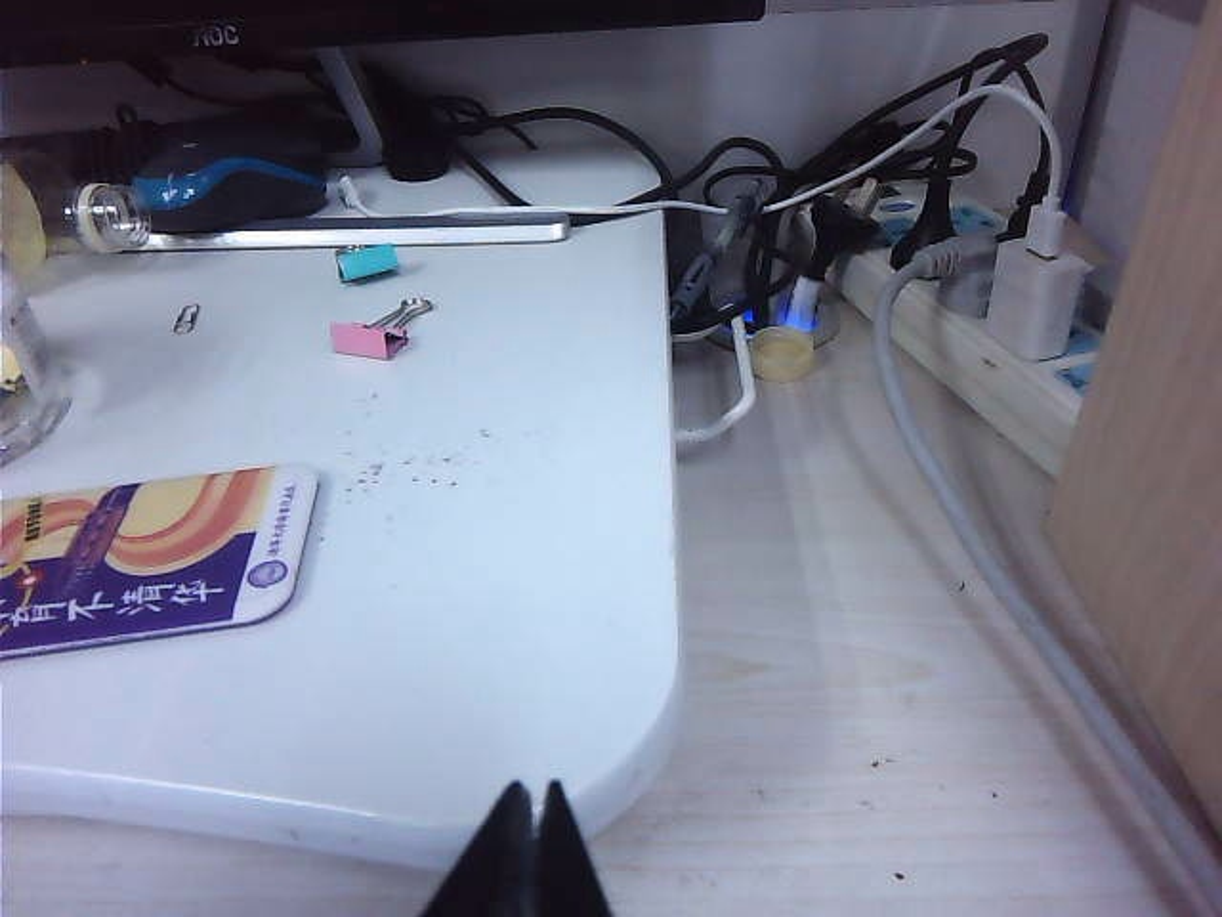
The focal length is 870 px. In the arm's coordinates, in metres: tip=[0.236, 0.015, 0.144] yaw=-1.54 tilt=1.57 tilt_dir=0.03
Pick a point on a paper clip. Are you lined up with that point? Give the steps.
Paper clip: pixel (379, 339)
Where the gripper would land if lowered straight down: below the image
Error right in the image ~ -0.095 m
Error up in the image ~ 0.254 m
Image right, in the arm's axes = (cos(yaw), sin(yaw)) = (cos(-1.54), sin(-1.54)) = (0.031, -1.000)
Image up, in the arm's axes = (-sin(yaw), cos(yaw)) = (1.000, 0.031)
Move = error right * image right + error up * image up = -0.095 * (0.031, -1.000) + 0.254 * (1.000, 0.031) = (0.251, 0.103) m
Target = tip + move = (0.236, 0.015) + (0.251, 0.103) = (0.487, 0.118) m
Distance to move = sqrt(0.251**2 + 0.103**2) = 0.271 m
Lined up (within 0.02 m)? 0.271 >= 0.02, so no
